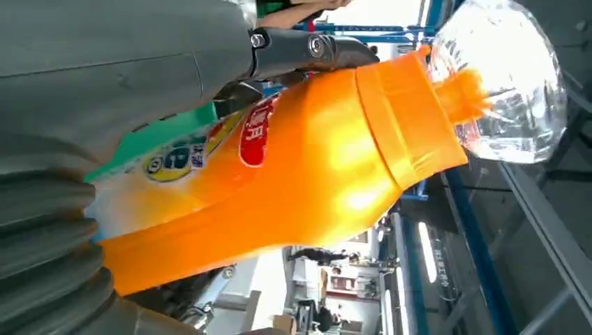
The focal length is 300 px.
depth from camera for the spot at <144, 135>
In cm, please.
55
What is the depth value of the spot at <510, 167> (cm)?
228
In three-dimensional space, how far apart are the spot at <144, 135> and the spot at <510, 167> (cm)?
257
